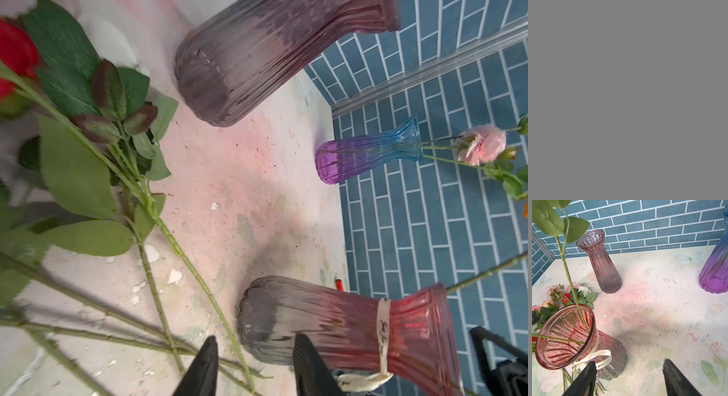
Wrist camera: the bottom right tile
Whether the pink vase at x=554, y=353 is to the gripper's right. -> no
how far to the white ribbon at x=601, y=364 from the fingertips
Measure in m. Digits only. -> 0.100
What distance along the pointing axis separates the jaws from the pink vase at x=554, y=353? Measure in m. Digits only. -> 0.063
